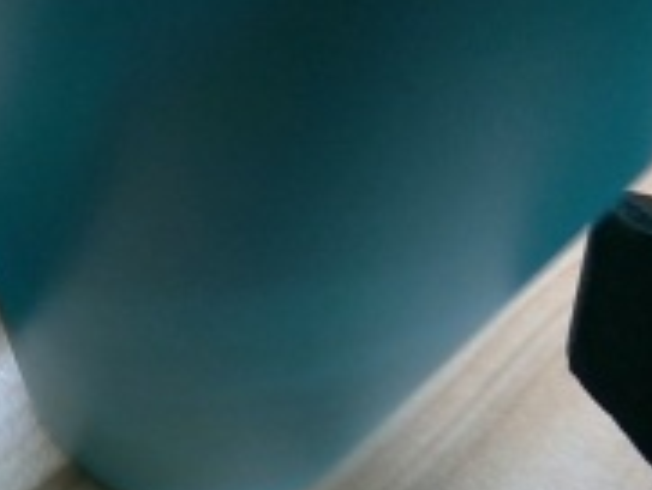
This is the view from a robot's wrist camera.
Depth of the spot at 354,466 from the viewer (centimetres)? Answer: It's 12.8 centimetres away.
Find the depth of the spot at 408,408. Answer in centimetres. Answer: I'd say 13.7 centimetres.
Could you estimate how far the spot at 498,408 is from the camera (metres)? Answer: I'd say 0.141 metres.
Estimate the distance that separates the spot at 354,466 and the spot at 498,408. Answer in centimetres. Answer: The distance is about 2.9 centimetres.
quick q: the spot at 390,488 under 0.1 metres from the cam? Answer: No.
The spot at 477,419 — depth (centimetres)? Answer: Roughly 13.9 centimetres from the viewpoint.
